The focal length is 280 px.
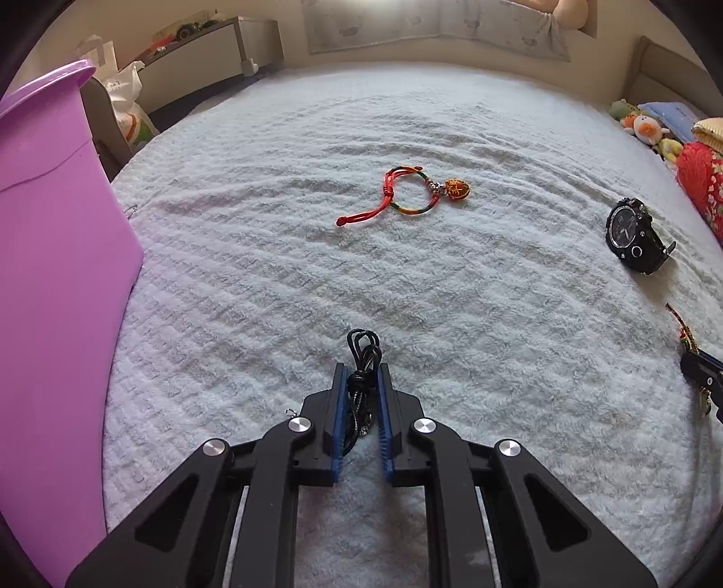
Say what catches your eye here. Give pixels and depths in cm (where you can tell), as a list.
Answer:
- black cord necklace (361, 348)
- purple plastic bin (54, 272)
- shelf (204, 50)
- white bag (125, 104)
- pale fluffy blanket (451, 316): 13.6 cm
- heart charm (457, 189): 19.2 cm

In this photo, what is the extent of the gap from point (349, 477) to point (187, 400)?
0.298 feet

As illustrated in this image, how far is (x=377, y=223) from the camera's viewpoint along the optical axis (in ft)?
0.590

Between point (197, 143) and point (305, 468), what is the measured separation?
491 millimetres

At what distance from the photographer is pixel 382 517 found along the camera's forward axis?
0.085 meters

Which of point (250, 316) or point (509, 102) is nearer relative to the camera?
point (250, 316)

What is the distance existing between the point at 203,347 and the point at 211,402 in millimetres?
34

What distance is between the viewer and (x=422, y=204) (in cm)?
19.0

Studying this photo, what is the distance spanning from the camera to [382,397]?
0.096 meters

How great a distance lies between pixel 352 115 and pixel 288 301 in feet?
1.027

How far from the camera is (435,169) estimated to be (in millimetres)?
222

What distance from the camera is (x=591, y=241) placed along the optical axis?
0.531 ft

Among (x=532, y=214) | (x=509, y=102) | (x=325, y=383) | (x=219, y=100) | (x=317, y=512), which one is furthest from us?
(x=219, y=100)

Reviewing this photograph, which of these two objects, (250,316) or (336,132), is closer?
(250,316)

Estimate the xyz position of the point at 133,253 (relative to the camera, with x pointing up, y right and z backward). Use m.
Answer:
(0.040, -0.190, -0.170)

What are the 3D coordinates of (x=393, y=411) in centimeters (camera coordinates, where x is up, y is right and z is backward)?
(-3.6, 1.0, -8.7)

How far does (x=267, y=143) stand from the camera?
28.8 centimetres

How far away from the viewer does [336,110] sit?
1.128 feet
